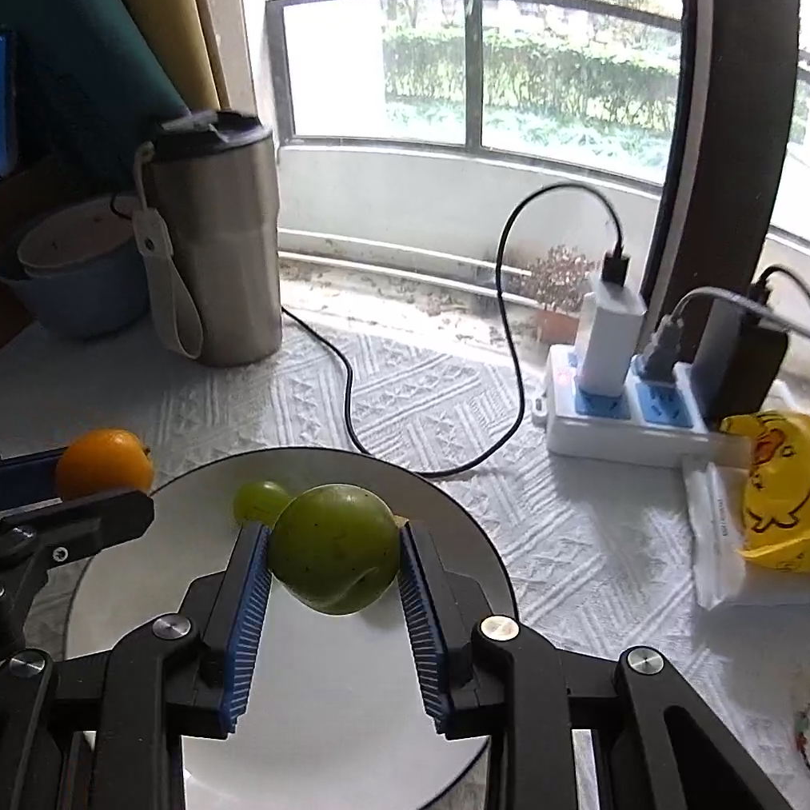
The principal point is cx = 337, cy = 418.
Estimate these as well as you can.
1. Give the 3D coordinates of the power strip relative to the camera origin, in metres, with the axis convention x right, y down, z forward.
(0.173, 0.011, 0.227)
